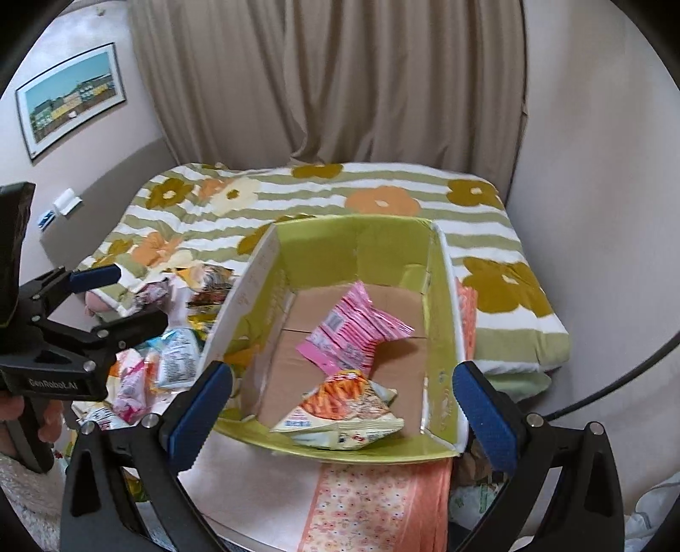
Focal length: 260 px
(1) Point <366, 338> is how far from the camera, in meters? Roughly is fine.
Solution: approx. 0.31 meters
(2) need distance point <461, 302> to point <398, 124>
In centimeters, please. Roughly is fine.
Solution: approx. 114 centimeters
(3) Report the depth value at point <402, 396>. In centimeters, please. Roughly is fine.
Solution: approx. 31 centimeters
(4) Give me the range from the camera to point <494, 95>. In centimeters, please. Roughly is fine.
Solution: approx. 80 centimeters
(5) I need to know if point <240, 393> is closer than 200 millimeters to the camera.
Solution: no
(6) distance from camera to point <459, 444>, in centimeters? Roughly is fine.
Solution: approx. 16 centimeters
